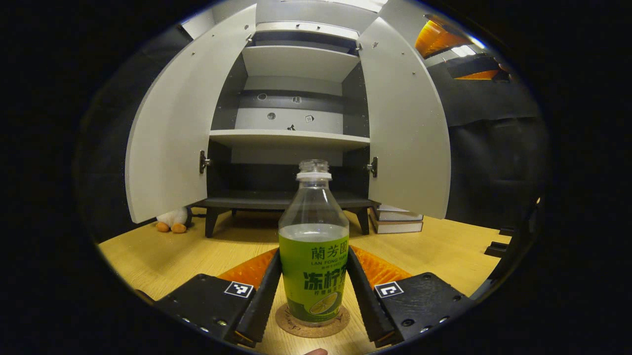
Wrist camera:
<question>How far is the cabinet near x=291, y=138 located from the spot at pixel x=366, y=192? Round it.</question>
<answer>27 cm</answer>
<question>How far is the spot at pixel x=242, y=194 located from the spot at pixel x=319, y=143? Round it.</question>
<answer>29 cm</answer>
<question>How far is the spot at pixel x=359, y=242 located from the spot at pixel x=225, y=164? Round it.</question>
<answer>48 cm</answer>
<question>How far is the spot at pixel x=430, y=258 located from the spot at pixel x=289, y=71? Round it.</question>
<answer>91 cm</answer>
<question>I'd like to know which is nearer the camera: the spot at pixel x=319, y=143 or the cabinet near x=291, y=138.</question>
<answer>the cabinet near x=291, y=138</answer>
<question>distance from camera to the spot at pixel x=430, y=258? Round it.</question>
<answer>25 cm</answer>
